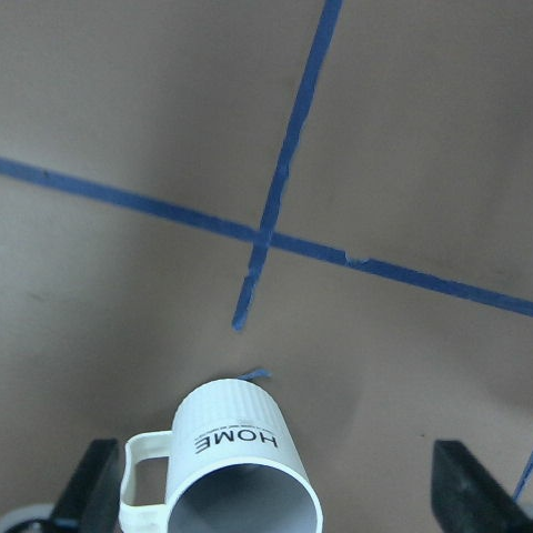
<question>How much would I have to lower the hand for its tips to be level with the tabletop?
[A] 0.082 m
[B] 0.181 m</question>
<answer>[B]</answer>
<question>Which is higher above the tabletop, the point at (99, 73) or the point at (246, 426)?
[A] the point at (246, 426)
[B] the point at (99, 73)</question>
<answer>[A]</answer>
